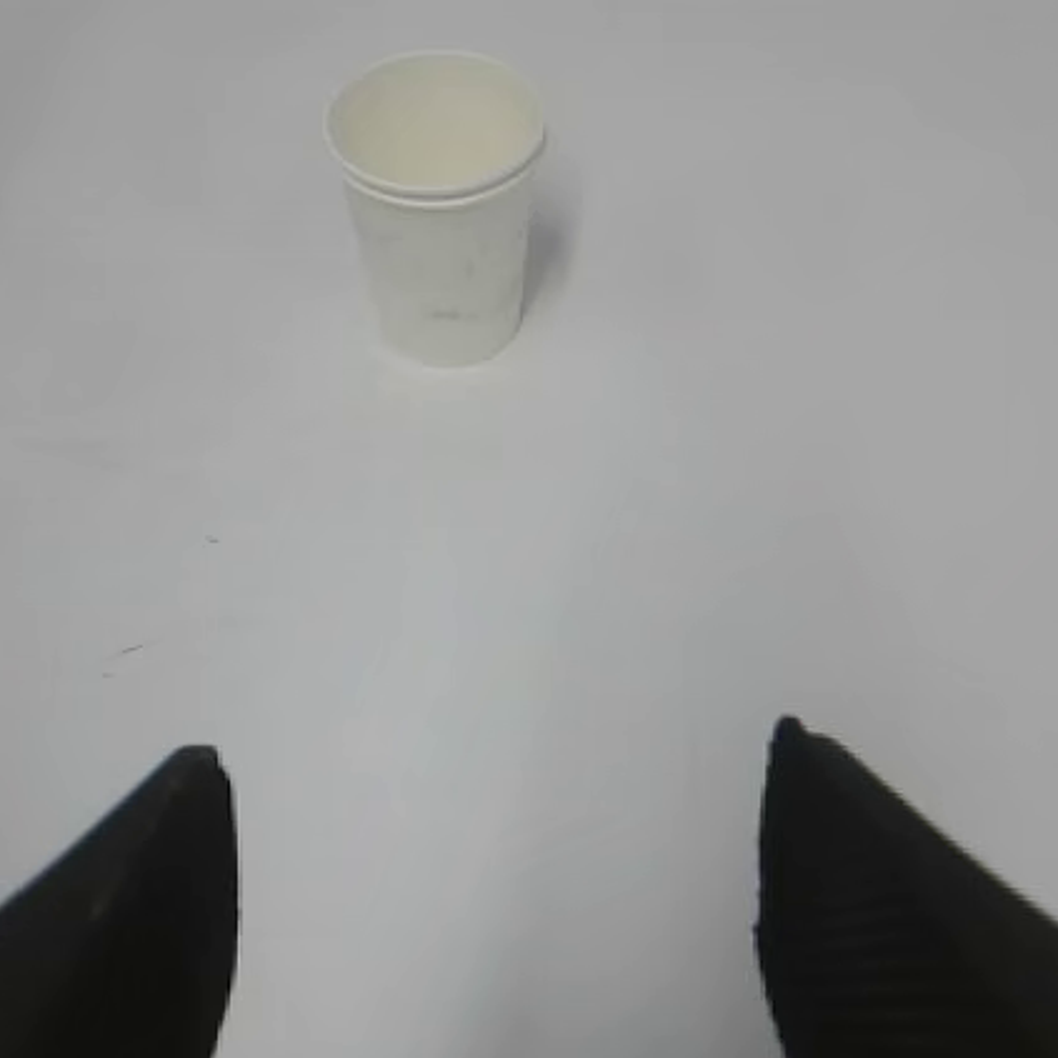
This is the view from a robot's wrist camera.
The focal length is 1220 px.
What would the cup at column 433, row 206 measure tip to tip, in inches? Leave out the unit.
4.1
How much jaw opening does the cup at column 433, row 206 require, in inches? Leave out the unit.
2.4
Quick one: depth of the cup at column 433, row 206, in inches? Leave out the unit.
15.1
